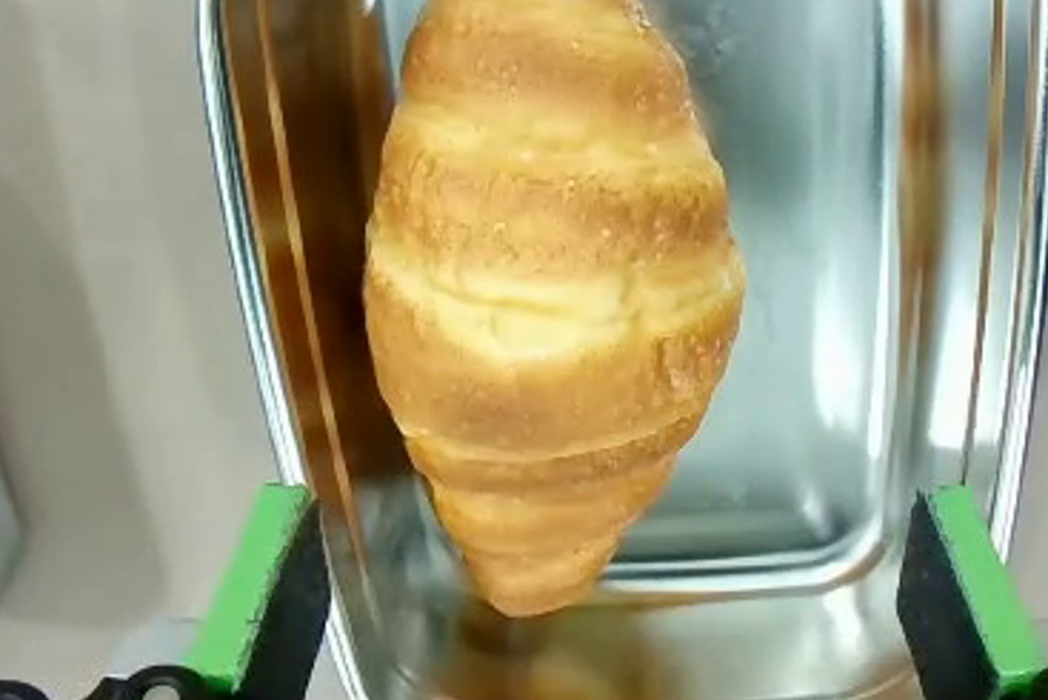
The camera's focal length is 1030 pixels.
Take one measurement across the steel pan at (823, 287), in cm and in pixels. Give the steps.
True size ≈ 12.8 cm
Opposite edges: (242, 304), (1046, 256)
Size in the image = √((1046 − 242)² + (304 − 256)²) = 805 px
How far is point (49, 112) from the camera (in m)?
0.21
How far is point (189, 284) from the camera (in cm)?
21.9
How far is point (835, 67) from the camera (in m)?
0.20
